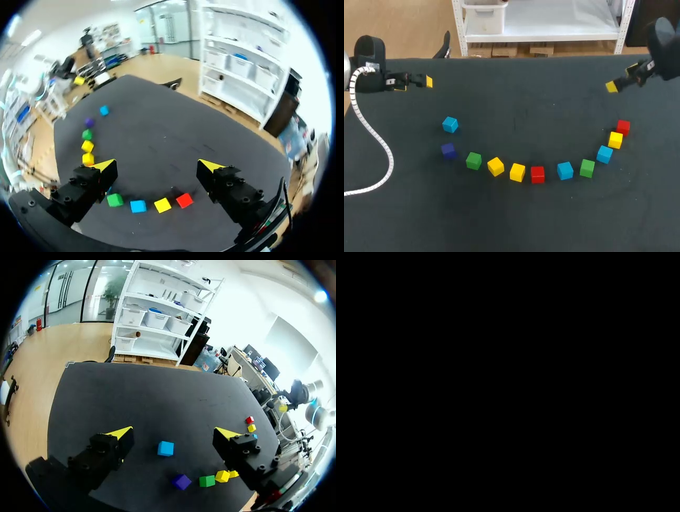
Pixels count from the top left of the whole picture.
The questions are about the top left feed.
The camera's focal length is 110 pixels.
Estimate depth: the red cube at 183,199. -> About 20 centimetres
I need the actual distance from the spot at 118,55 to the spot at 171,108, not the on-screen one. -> About 427 centimetres
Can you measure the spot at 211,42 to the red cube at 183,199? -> About 200 centimetres
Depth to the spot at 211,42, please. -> About 131 centimetres
